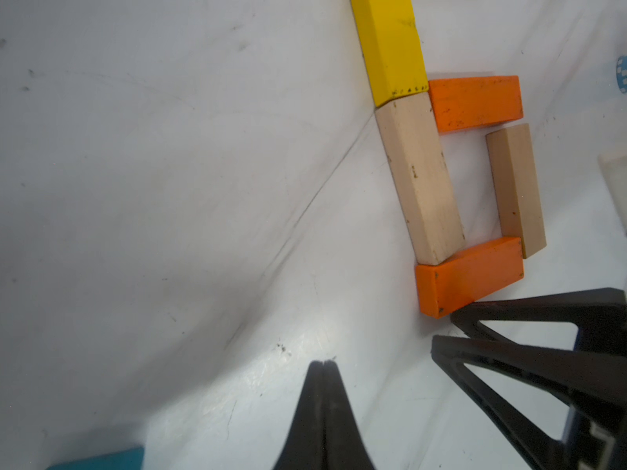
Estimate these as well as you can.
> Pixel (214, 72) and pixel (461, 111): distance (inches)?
I get 5.4 inches.
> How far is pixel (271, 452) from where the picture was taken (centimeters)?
Estimated at 12.8 centimeters.
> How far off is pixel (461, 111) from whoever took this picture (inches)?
I'd estimate 6.1 inches.
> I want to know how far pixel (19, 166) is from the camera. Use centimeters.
That's 9.0 centimeters.
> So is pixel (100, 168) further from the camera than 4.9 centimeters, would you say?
Yes.
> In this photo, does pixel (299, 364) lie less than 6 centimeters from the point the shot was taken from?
No.
